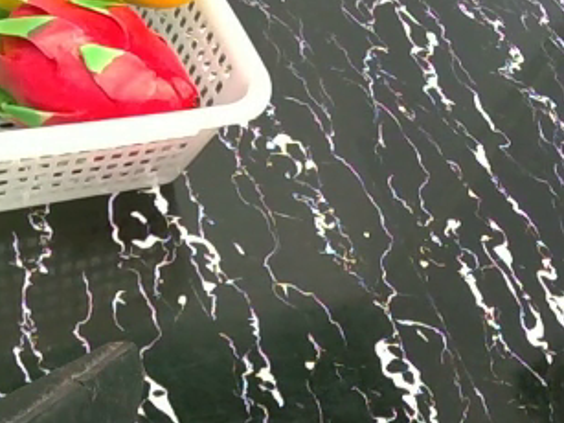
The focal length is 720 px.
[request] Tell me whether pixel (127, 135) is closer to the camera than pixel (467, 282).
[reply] yes
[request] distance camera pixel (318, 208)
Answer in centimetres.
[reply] 54.0 centimeters
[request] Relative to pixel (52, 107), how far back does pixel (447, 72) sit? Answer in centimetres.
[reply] 26.3 centimeters
